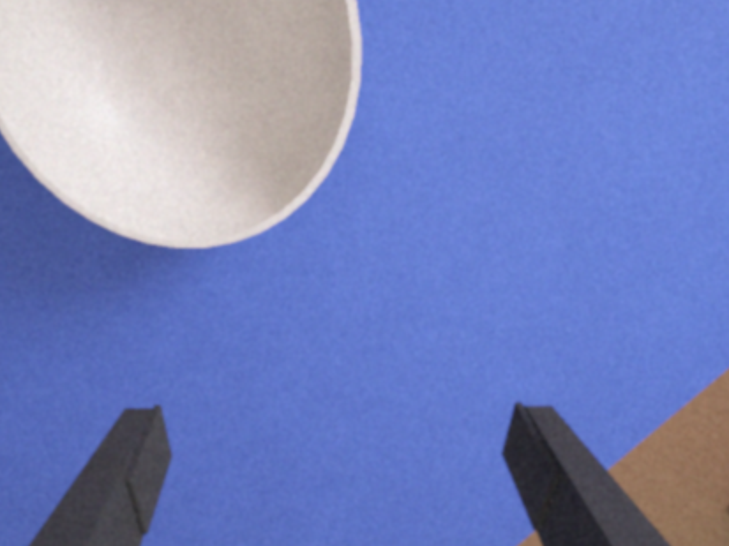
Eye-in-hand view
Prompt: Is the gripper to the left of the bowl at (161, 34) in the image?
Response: No

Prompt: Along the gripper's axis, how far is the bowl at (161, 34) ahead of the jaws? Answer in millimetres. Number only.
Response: 173

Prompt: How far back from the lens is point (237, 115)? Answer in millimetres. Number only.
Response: 234

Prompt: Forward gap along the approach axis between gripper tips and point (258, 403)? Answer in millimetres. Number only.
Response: 168

